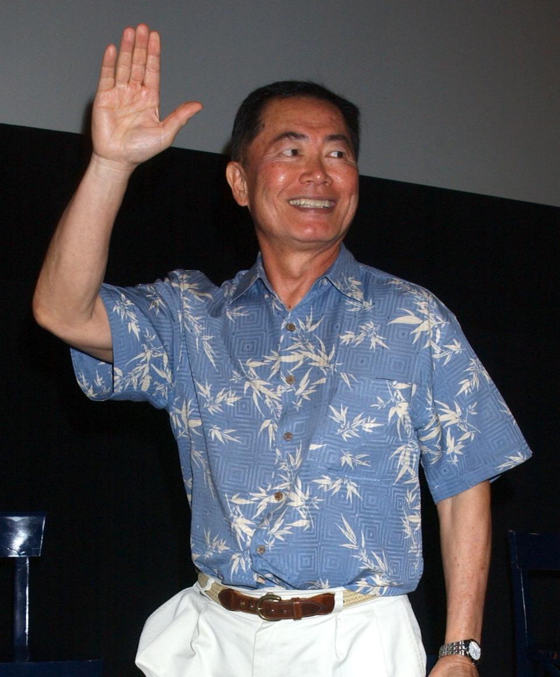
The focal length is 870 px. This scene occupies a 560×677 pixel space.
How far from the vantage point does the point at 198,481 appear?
1539mm

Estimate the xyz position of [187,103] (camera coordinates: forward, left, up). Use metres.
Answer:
(1.47, 0.16, 0.40)

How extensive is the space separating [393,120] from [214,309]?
137cm

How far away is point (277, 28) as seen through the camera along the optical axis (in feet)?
8.48

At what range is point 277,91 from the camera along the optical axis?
1.79 metres

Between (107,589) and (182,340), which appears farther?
(107,589)

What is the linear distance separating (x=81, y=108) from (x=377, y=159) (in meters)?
0.93

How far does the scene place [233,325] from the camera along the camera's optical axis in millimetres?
1627

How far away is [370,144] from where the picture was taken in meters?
2.74

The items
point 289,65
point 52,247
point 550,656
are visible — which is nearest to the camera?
point 52,247

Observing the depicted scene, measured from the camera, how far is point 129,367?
157 cm

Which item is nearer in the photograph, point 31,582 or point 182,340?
point 182,340

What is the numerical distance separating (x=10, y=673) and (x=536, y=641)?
5.82ft

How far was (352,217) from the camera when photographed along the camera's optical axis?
1.68 m

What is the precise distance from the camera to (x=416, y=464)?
1.50 meters

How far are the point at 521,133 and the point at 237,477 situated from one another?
1983 mm

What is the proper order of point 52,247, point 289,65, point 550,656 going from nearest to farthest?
point 52,247
point 550,656
point 289,65

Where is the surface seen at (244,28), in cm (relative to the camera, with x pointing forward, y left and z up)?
(254, 10, 90)

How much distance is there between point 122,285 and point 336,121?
2.99ft

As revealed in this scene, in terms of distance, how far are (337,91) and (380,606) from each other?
174cm

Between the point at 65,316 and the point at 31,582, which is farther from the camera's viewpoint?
the point at 31,582

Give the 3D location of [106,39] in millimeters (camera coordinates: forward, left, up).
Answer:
(2357, 469, 810)

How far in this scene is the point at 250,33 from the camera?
2.55 m
